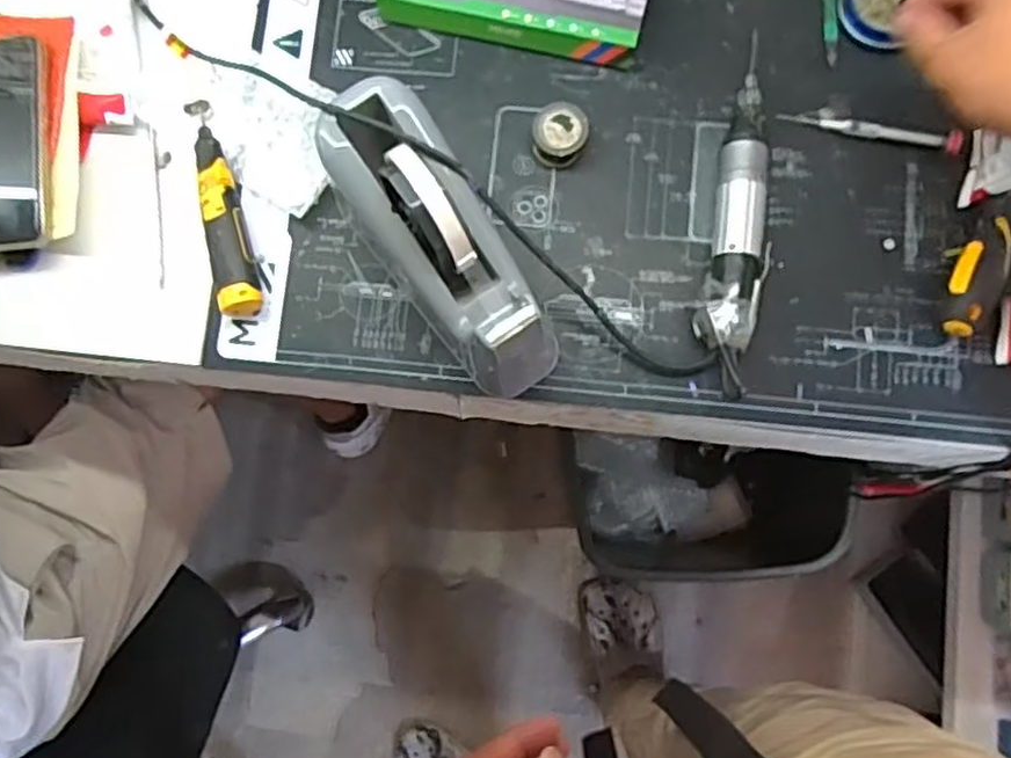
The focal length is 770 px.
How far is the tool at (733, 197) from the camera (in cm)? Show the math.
Edge pixels: (756, 30), (705, 348)
Real size across the line of sight: about 22.5 cm
Size in the image = sqrt((756 - 705)^2 + (348 - 30)^2) = 322 px
Depth = focal length * real size / size in the image = 770 * 22.5 / 322 = 53.8 cm
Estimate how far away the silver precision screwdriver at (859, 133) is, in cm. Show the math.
Edge pixels: (776, 119), (963, 143)
Real size across the line of sight: about 13.5 cm
Size in the image = sqrt((963 - 776)^2 + (143 - 119)^2) = 189 px
Depth = focal length * real size / size in the image = 770 * 13.5 / 189 = 55.0 cm
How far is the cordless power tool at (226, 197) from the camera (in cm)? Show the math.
Edge pixels: (206, 103), (245, 321)
Real size across the line of sight: about 16.0 cm
Size in the image = sqrt((245 - 206)^2 + (321 - 103)^2) = 221 px
Depth = focal length * real size / size in the image = 770 * 16.0 / 221 = 55.7 cm
